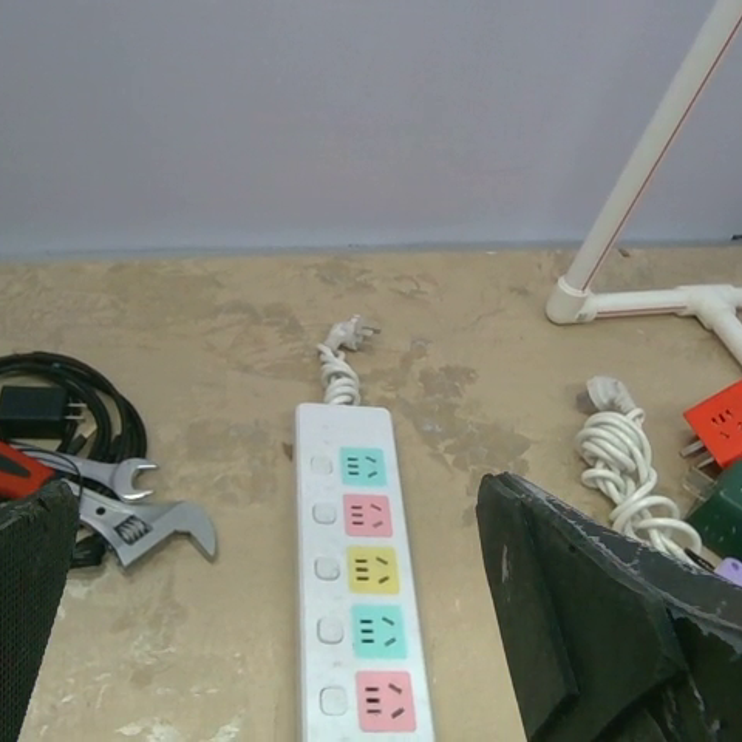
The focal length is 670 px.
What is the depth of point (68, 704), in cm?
39.1
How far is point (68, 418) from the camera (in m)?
0.507
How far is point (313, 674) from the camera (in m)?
0.394
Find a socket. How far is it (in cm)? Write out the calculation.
Location: (387, 711)
Opposite edges: (358, 702), (412, 700)
Size in the image = √((412 - 358)² + (702 - 700)²) = 54 px
Real size ≈ 3.3 cm
Distance = focal length · real size / size in the image = 670 · 3.3 / 54 = 40.9 cm
